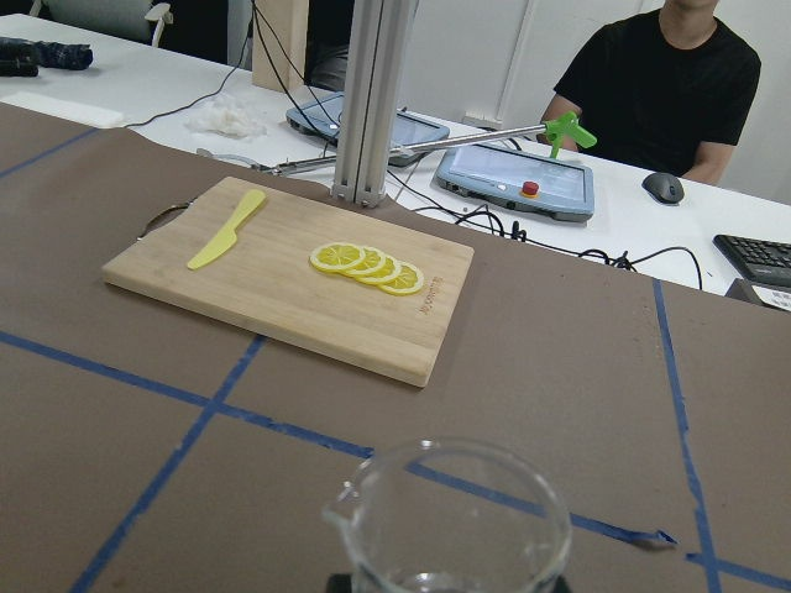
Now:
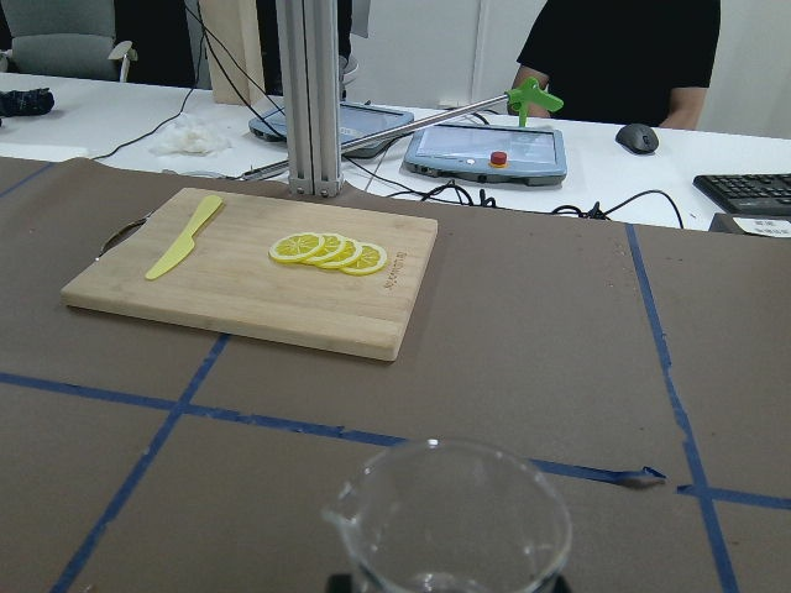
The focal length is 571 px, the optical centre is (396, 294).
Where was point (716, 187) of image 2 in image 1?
[735, 249]
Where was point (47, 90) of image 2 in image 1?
[88, 47]
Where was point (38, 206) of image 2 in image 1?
[80, 173]
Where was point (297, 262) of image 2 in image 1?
[336, 272]
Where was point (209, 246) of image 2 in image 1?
[250, 242]
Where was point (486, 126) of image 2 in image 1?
[519, 152]
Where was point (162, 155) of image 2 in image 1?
[197, 131]
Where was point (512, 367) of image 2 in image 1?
[536, 410]
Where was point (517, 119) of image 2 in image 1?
[549, 149]
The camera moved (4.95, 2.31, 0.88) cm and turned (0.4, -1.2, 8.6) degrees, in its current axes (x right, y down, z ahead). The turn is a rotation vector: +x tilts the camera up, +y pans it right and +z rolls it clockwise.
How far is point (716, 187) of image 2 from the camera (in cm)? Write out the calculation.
In image 1: (735, 249)
Lens distortion: small
With the camera's turn undone = (735, 249) rotated by (-0.4, 1.2, -8.6) degrees = (741, 201)
Disparity in x = 741 - 716 = 25 px
Pixels from centre = 741 - 396 = 345 px
Depth = (focal length * move right - pixels from centre * move ahead) / disparity = (571 * 4.95 - 345 * 0.88) / 25 = (2826.45 - 303.6) / 25 = 2522.85 / 25 = 100.9 cm
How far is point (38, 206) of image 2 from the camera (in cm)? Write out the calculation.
In image 1: (80, 173)
Lens distortion: small
With the camera's turn undone = (80, 173) rotated by (-0.4, 1.2, -8.6) degrees = (82, 226)
Disparity in x = 82 - 38 = 44 px
Pixels from centre = 82 - 396 = -314 px
Depth = (focal length * move right - pixels from centre * move ahead) / disparity = (571 * 4.95 - (-314) * 0.88) / 44 = (2826.45 - (-276.32)) / 44 = 3102.77 / 44 = 70.5 cm
